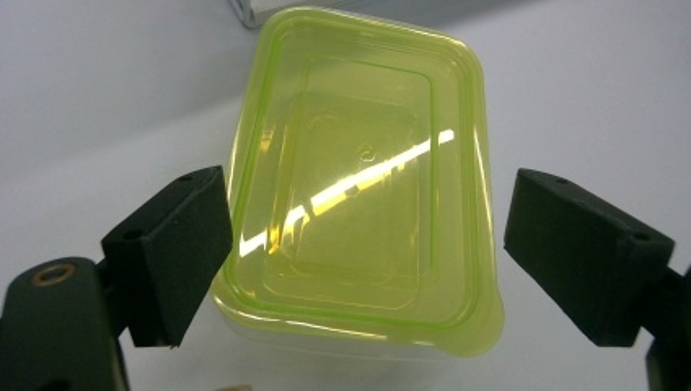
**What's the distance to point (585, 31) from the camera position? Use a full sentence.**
From the viewpoint of this photo, point (585, 31) is 27.3 centimeters away.

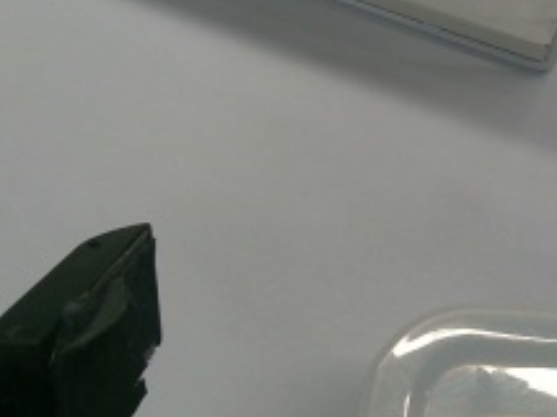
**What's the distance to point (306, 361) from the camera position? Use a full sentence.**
From the viewpoint of this photo, point (306, 361) is 20.8 centimeters away.

